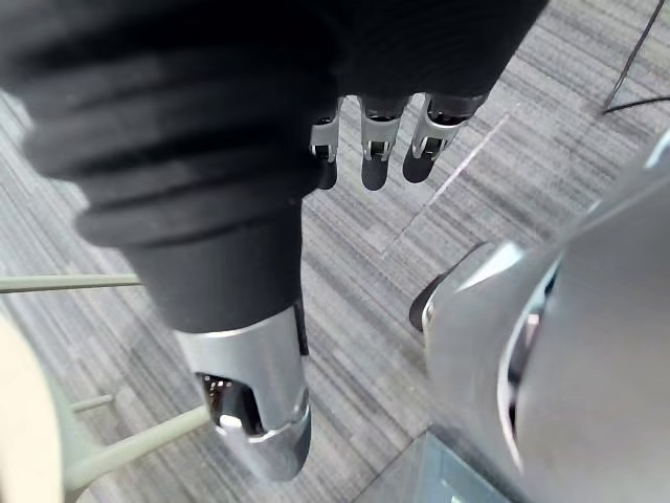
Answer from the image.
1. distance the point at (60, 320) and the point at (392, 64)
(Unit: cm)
120.1 cm
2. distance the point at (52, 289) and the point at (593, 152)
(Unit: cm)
87.8 cm
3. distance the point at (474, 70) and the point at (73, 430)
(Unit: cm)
42.5 cm
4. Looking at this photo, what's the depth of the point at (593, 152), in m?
0.500 m
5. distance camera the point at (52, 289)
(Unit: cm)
50.2 cm
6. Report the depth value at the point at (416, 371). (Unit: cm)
58.7 cm
